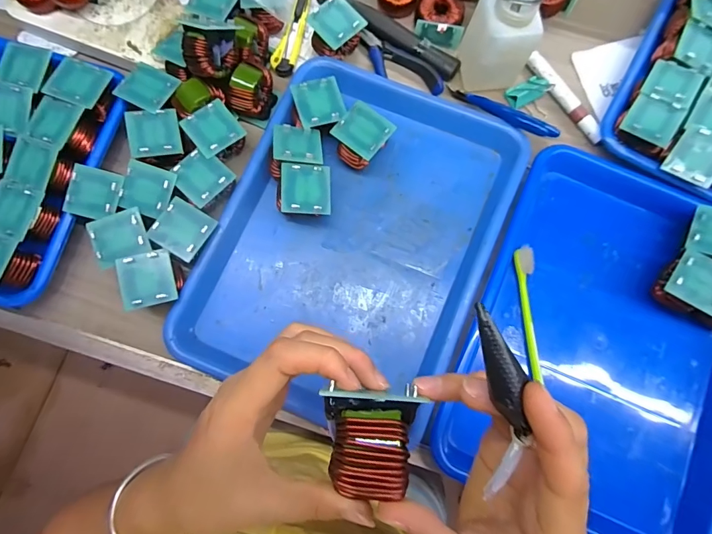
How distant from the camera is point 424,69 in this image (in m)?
0.430

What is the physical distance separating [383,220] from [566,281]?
19.2 centimetres

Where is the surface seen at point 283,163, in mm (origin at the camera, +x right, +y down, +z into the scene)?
(-67, -94, 362)

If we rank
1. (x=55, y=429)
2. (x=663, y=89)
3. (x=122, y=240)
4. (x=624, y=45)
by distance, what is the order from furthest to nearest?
(x=55, y=429) > (x=624, y=45) > (x=663, y=89) > (x=122, y=240)

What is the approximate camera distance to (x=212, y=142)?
1.215 ft

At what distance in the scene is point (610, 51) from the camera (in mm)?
454

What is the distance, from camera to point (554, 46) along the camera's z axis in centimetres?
46.0

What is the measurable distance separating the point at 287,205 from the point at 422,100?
7.16 inches

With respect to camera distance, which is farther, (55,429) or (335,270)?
(55,429)

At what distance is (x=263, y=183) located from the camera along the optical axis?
40.0 centimetres

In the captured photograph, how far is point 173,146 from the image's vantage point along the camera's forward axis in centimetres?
37.2

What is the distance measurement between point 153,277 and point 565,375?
1.277ft

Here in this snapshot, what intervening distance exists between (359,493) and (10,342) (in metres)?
1.328

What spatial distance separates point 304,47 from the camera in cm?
43.7

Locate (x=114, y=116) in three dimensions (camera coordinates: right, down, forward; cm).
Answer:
(-24.0, -14.9, 39.3)

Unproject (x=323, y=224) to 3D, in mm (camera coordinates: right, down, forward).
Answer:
(-33, -43, 403)

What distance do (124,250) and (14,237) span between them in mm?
92

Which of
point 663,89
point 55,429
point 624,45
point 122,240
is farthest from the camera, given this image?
point 55,429

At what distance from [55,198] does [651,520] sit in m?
0.608

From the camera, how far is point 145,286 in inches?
13.57

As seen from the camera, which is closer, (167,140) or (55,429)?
(167,140)

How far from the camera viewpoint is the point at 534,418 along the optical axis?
0.138 metres

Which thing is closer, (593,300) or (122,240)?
(122,240)
